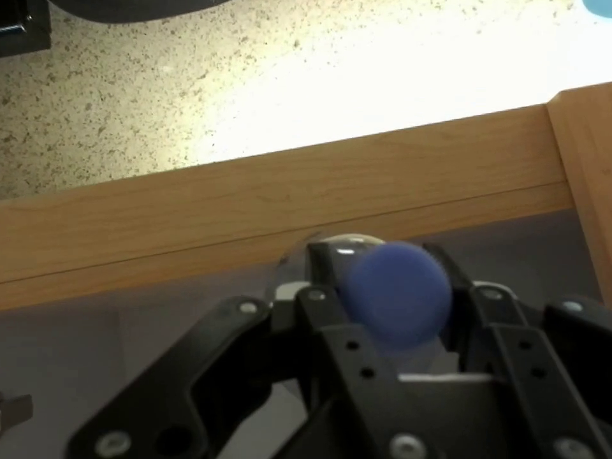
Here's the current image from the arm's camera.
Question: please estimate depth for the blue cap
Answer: Around 5.3 inches

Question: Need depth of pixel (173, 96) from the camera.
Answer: Around 23.1 inches

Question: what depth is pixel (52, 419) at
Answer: Around 14.4 inches

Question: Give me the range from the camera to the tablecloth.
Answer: I'd need a view that shows the tablecloth, and this one doesn't.

